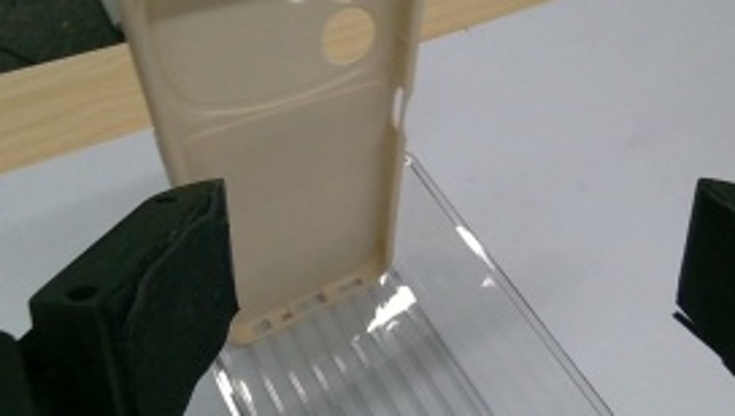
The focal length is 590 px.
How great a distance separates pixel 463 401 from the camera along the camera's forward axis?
24.8cm

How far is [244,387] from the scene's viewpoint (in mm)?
245

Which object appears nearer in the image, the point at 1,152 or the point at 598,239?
the point at 598,239

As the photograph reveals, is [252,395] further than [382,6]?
Yes

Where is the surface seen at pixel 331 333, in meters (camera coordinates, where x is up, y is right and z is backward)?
(-0.056, -0.016, -0.262)

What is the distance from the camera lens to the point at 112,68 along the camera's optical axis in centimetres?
37.7

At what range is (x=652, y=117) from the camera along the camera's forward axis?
36.7 cm

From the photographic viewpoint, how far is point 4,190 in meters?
0.30

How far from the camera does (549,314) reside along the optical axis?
0.28 meters

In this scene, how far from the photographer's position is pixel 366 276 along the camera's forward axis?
0.28 m

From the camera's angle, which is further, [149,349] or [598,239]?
[598,239]

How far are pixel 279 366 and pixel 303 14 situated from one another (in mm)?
149

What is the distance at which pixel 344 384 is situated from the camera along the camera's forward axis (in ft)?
0.82

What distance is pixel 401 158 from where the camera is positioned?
0.22 metres

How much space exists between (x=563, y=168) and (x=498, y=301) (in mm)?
101

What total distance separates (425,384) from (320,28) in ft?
0.51

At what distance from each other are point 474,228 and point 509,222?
0.80 inches

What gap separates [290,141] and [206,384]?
0.11 m

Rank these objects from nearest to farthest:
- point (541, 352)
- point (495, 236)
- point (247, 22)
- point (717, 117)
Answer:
point (247, 22), point (541, 352), point (495, 236), point (717, 117)

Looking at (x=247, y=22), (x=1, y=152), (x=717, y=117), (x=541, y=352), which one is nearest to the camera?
(x=247, y=22)

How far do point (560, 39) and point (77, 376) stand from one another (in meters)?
0.40

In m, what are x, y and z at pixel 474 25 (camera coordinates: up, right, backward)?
(0.128, 0.075, -0.407)

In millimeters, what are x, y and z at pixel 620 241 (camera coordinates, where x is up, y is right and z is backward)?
(-18, 137, -306)
